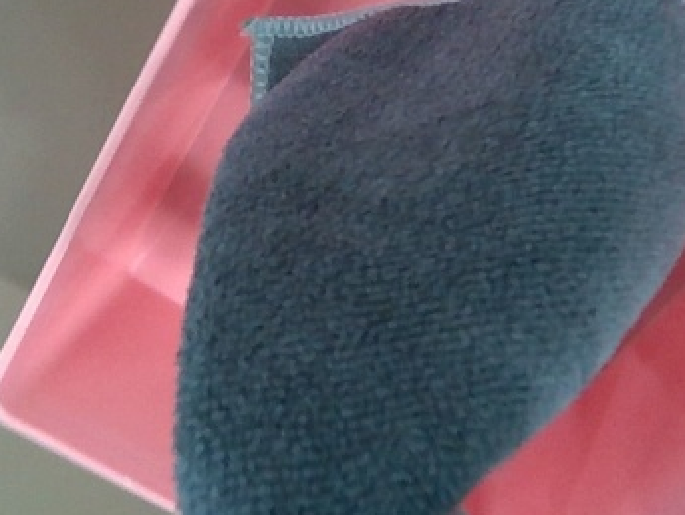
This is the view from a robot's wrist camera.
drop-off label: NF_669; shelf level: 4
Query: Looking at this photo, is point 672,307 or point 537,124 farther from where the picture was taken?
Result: Point 672,307 is further.
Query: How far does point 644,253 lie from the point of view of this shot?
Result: About 0.129 m from the camera.
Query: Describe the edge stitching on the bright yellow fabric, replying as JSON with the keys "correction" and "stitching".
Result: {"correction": "the fabric is blue-grey, not bright yellow", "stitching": "light blue-green stitching along the edge"}
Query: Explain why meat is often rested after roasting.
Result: Resting lets the juices settle back through the meat, so less runs out when it is carved.
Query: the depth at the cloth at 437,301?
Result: Roughly 0.119 m from the viewpoint.
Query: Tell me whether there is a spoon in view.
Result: No, there is no spoon in view.
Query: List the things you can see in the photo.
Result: A teal-grey cloth, a pink tray, a grey surface
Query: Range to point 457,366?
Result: 0.114 m or so.
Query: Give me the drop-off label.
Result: NF_669
